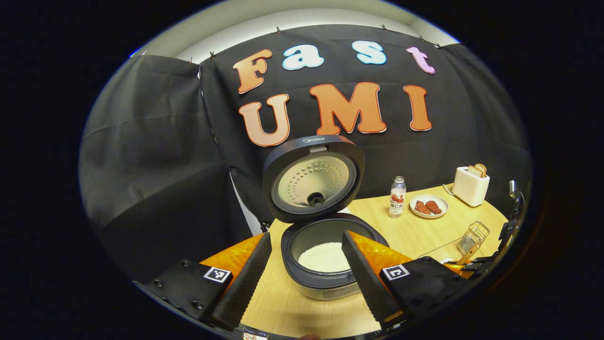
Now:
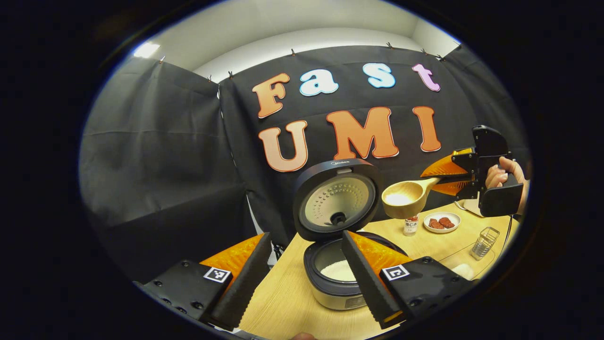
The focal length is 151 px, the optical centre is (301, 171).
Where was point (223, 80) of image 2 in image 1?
[204, 60]
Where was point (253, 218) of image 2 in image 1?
[238, 196]
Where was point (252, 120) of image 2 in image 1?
[233, 96]
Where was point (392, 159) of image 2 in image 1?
[379, 135]
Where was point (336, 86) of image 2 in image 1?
[321, 60]
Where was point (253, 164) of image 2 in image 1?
[235, 139]
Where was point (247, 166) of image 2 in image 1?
[229, 143]
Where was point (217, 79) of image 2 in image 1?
[198, 60]
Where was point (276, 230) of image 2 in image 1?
[262, 207]
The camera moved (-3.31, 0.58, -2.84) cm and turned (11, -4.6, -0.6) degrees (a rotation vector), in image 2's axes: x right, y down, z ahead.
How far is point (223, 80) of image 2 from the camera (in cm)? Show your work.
Same point in image 1: (204, 60)
Lens distortion: too large to triangulate
Depth: about 93.3 cm
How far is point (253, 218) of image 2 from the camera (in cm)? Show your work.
Same point in image 1: (238, 196)
Lens distortion: too large to triangulate
Depth: about 104.6 cm
